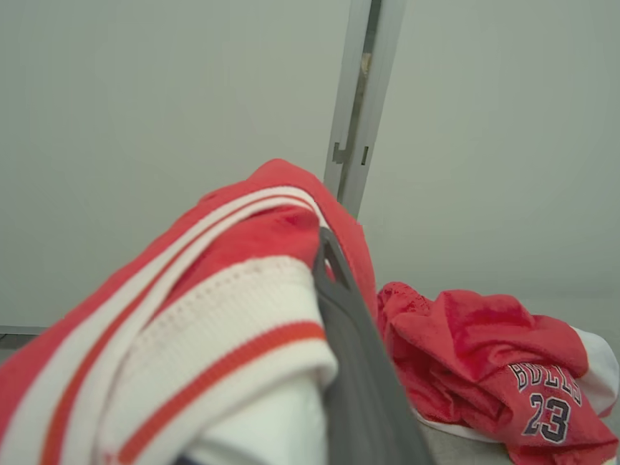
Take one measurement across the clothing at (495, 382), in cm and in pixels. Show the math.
True size ≈ 12.5 cm
Opposite edges: (489, 439), (506, 296)
Size in the image = √((506 - 489)² + (439 - 296)²) = 144 px
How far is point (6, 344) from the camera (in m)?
0.77
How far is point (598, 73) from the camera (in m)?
0.63
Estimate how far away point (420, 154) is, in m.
0.67
